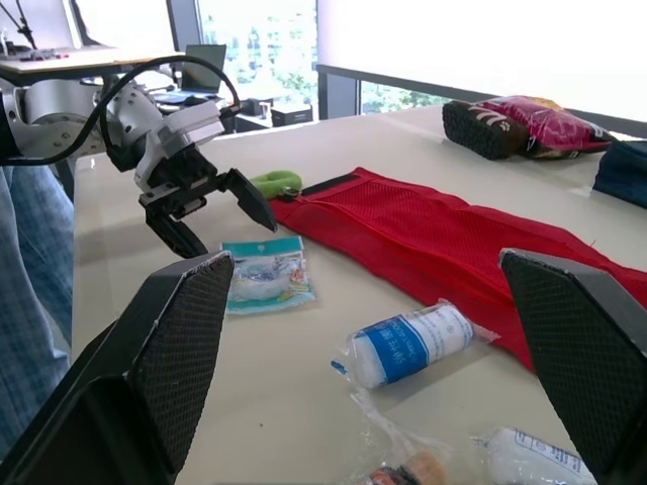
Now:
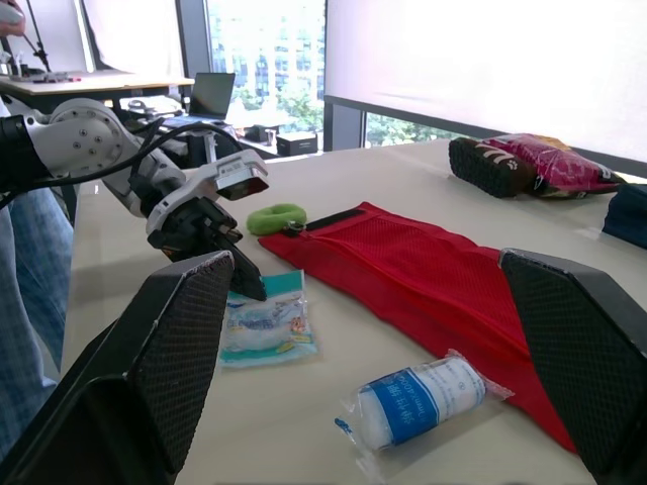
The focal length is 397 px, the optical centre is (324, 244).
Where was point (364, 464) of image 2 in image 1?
[358, 398]
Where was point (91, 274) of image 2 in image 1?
[94, 242]
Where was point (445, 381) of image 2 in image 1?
[434, 325]
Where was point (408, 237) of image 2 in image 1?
[402, 199]
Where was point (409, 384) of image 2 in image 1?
[401, 328]
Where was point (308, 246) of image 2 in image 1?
[304, 209]
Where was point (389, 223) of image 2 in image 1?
[383, 186]
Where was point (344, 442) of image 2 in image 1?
[339, 380]
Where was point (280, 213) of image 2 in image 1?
[275, 180]
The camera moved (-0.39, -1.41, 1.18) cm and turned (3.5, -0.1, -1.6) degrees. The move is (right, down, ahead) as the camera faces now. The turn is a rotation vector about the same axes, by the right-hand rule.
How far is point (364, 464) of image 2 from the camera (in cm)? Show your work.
Match in image 1: (358, 398)
Lens distortion: small
Without the rotation = (358, 398) rotated by (-3.5, 0.1, 1.6) degrees = (355, 428)
Shift in y = 428 - 464 = -36 px
Pixels from centre = 428 - 244 = 184 px
Depth = (focal length · move down - pixels from centre · move ahead) / shift = (397 · (-1.41) - 184 · 1.18) / (-36) = (-559.77 - 217.12) / (-36) = -776.89 / (-36) = 21.6 cm
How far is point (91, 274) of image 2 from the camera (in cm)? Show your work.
Match in image 1: (94, 242)
Lens distortion: small
Without the rotation = (94, 242) rotated by (-3.5, 0.1, 1.6) degrees = (94, 260)
Shift in y = 260 - 274 = -14 px
Pixels from centre = 260 - 244 = 16 px
Depth = (focal length · move down - pixels from centre · move ahead) / shift = (397 · (-1.41) - 16 · 1.18) / (-14) = (-559.77 - 18.88) / (-14) = -578.65 / (-14) = 41.3 cm
